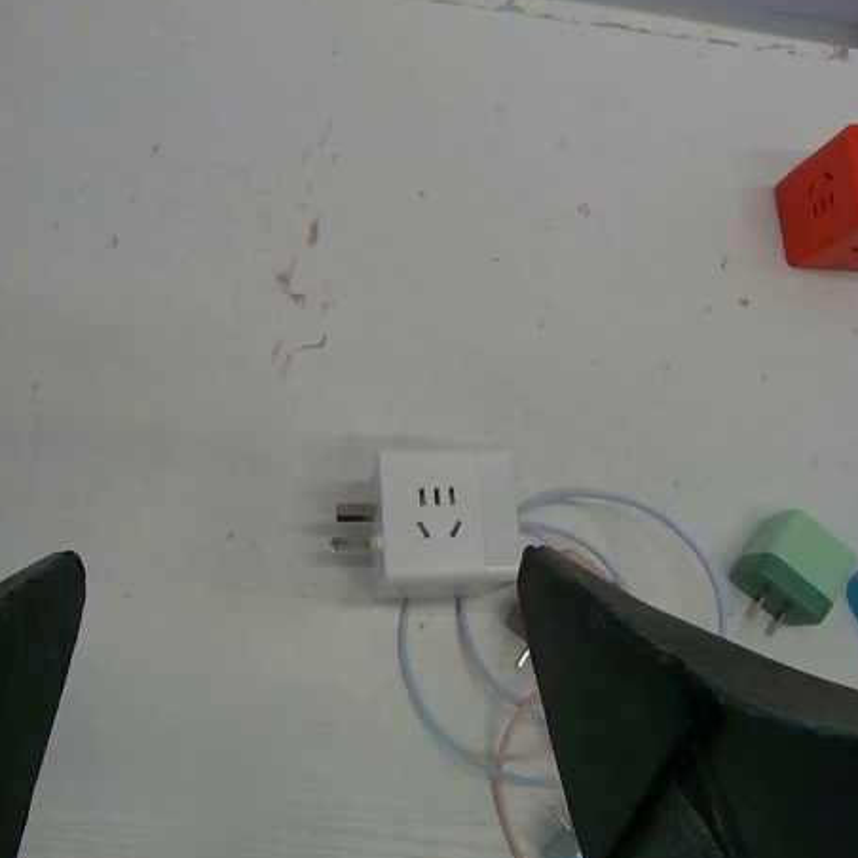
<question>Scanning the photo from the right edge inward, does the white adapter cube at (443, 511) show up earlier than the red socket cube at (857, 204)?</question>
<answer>no</answer>
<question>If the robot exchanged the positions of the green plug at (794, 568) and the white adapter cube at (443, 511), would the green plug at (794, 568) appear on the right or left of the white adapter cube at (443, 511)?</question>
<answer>left</answer>
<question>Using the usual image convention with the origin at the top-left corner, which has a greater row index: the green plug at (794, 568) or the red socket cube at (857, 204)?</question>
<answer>the green plug</answer>
